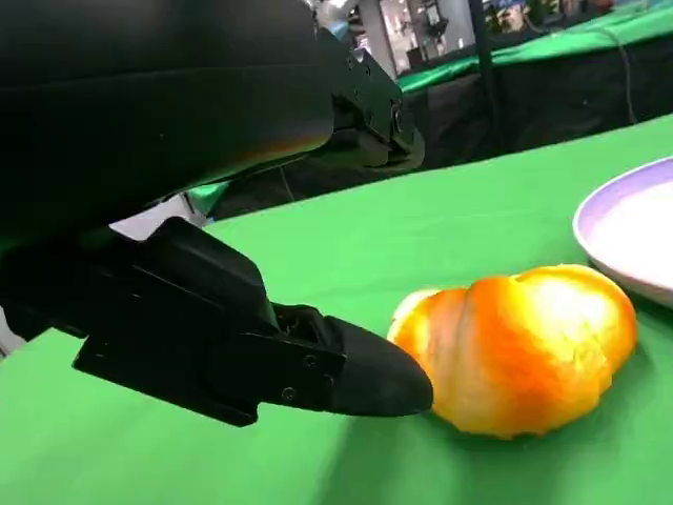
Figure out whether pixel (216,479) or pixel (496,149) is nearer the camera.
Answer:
pixel (216,479)
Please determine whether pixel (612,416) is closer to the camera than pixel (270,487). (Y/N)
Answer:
Y
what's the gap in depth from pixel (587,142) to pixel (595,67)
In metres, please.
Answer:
0.321 m
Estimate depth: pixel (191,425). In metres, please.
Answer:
0.228 m
